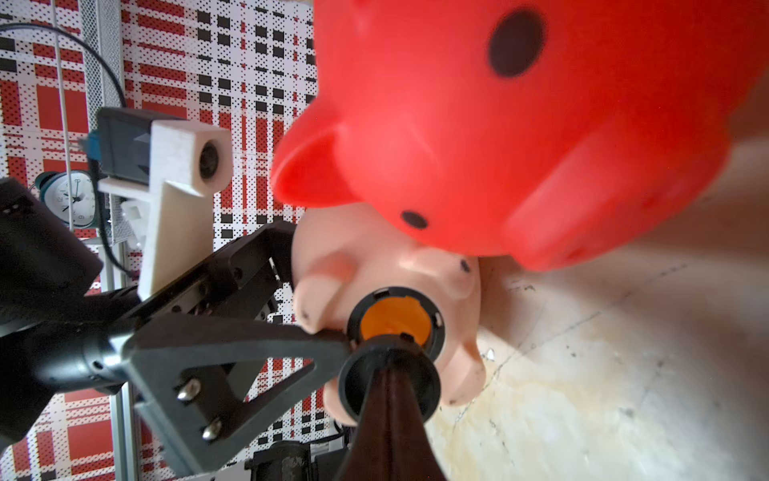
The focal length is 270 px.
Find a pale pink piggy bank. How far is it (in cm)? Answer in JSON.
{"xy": [375, 283], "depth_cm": 11.5}
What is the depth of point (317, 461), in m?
0.381
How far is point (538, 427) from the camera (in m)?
0.126
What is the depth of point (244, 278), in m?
0.172
